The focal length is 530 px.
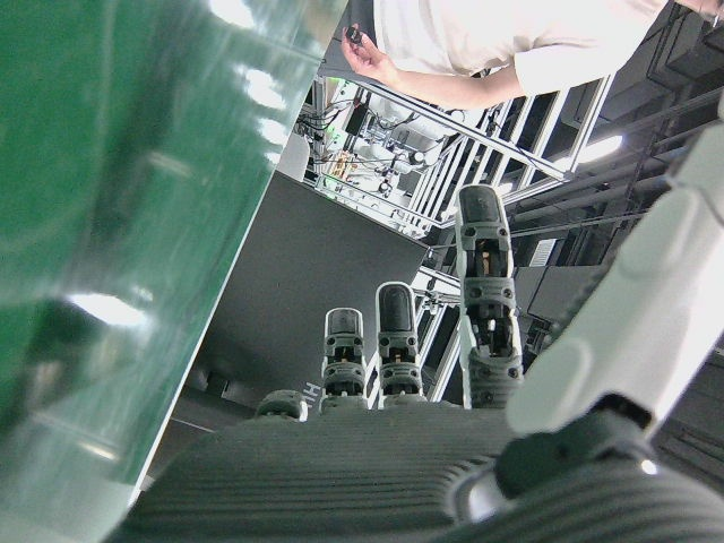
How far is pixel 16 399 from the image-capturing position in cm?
10.0

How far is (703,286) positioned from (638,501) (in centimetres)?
3.6

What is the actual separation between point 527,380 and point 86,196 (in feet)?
0.281

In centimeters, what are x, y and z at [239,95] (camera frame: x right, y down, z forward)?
(-3.7, -5.3, 15.6)

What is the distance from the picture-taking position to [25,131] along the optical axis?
2.89 inches

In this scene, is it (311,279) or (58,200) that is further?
(311,279)

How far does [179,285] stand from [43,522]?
3.06 inches

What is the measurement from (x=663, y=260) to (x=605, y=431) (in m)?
0.030

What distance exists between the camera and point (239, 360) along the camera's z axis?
63.6cm

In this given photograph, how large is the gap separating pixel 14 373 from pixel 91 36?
0.200ft

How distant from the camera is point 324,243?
21.95 inches

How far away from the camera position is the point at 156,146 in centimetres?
11.3

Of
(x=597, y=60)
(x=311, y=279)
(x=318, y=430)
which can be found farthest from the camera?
(x=597, y=60)

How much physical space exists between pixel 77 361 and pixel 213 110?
7.1 cm

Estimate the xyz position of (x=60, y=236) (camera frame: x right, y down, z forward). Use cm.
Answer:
(-5.3, -0.7, 9.1)

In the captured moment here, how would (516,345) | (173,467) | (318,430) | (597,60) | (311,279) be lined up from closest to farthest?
(173,467) < (318,430) < (516,345) < (311,279) < (597,60)

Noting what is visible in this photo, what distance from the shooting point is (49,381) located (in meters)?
0.110

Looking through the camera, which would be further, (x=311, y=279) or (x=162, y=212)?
(x=311, y=279)

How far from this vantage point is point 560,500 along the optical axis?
78 mm

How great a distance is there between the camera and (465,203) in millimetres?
214

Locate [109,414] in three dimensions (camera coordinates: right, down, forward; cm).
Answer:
(-7.9, 4.3, 16.3)

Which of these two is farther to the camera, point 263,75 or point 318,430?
point 263,75

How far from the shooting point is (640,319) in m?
0.084
